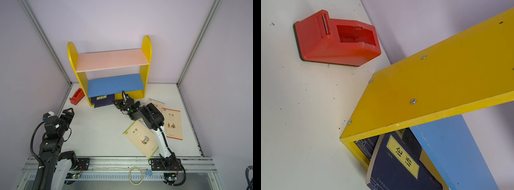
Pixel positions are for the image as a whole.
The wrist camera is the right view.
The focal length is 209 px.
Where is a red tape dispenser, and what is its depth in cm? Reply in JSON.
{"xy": [337, 39], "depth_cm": 35.4}
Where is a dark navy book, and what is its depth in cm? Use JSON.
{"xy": [404, 180], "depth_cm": 37.5}
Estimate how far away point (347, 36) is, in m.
0.408
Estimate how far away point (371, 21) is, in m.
0.605
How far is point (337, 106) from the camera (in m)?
0.390
